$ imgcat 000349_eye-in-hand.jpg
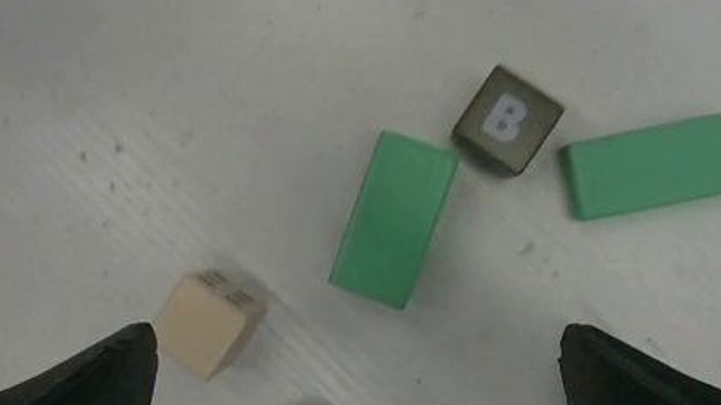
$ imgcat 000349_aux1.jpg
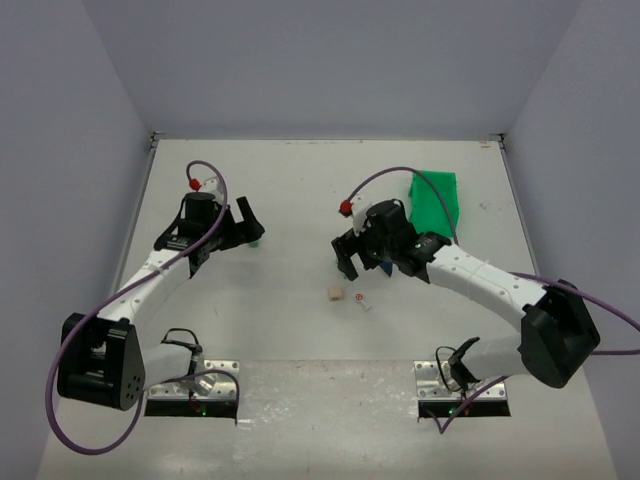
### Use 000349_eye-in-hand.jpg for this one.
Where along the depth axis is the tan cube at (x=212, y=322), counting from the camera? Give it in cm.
24.9 centimeters

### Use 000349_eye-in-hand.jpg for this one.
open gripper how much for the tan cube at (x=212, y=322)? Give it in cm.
3.2 centimeters

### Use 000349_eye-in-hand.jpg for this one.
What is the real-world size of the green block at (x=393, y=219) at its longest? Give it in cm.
5.8 centimeters

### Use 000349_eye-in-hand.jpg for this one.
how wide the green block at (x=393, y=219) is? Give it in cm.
2.9 centimeters

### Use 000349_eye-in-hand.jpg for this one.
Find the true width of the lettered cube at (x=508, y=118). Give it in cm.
2.8 centimeters

